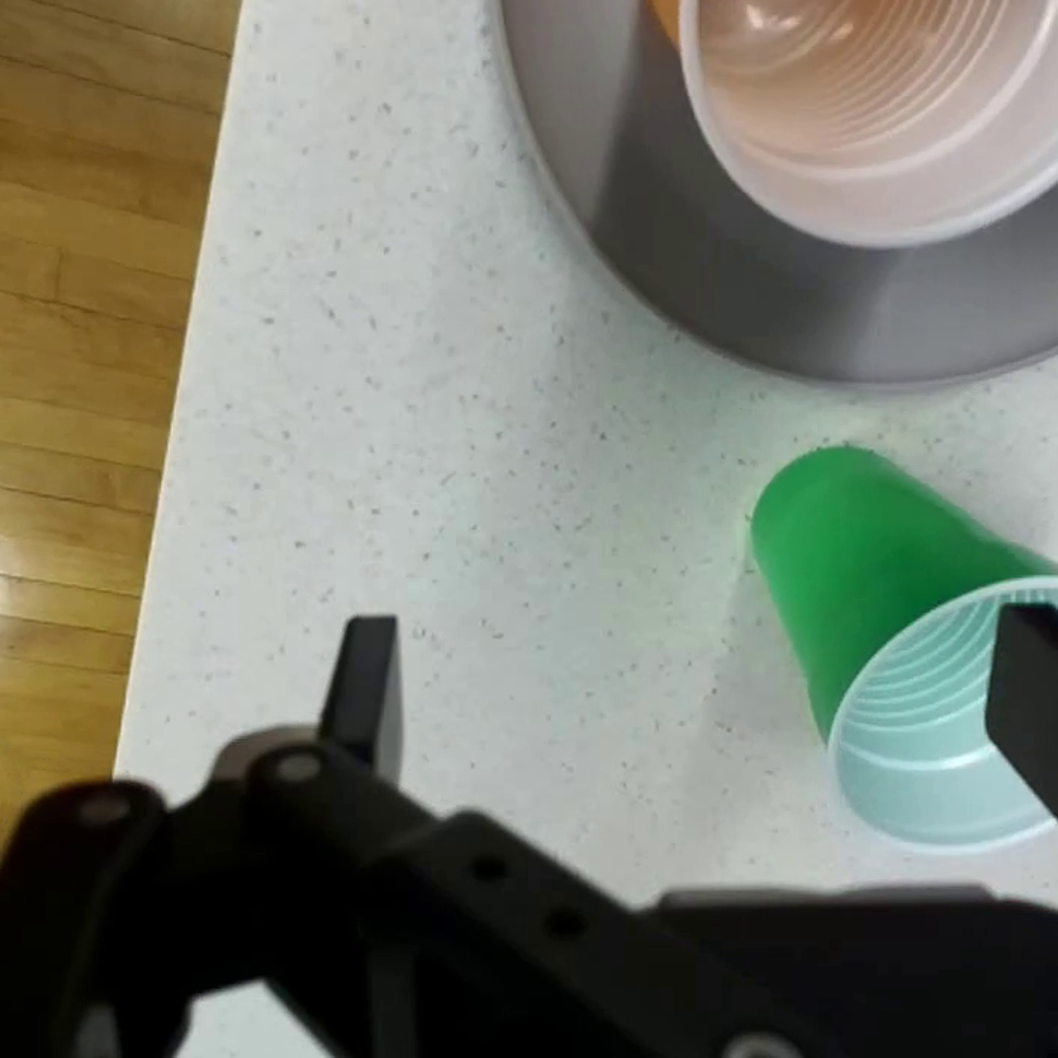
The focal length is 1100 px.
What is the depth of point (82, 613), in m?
1.341
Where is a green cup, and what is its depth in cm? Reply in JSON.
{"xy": [891, 577], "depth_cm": 29.0}
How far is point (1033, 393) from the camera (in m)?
0.364
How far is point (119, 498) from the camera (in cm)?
127.5
